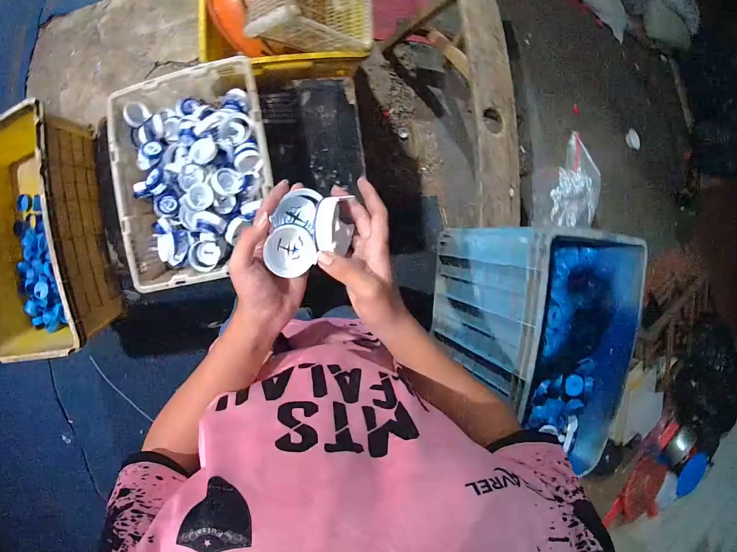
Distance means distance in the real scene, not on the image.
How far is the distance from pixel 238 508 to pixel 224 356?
0.698 feet

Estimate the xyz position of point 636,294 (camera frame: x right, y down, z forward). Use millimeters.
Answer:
(660, 54, 681)

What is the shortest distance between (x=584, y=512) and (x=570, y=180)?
1.73m

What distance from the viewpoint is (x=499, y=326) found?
25.23 inches

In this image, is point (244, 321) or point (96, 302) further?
point (96, 302)

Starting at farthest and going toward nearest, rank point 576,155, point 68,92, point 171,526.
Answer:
point 576,155 > point 68,92 > point 171,526

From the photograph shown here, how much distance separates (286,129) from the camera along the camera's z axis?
32.79 inches

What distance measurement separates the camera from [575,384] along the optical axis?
782 millimetres

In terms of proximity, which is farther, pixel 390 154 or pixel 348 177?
pixel 390 154

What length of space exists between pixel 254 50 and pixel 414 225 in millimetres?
990

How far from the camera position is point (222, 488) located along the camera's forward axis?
0.626 feet

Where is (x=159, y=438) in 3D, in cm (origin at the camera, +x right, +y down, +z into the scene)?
(-23.6, 19.6, 32.9)

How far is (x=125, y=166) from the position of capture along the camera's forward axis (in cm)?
62.2

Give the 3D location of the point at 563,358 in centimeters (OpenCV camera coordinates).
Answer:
(50.5, 21.3, 79.0)

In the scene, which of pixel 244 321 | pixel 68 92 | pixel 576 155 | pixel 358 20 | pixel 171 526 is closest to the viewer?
pixel 171 526

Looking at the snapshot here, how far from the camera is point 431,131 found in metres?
1.46

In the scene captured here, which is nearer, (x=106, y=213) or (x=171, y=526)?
(x=171, y=526)

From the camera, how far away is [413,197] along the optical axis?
1.48 metres

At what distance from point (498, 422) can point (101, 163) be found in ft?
3.62

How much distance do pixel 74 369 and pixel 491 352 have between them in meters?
1.70

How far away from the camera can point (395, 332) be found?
0.36 metres

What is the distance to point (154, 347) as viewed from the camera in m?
1.32

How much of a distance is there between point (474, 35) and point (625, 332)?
937 millimetres
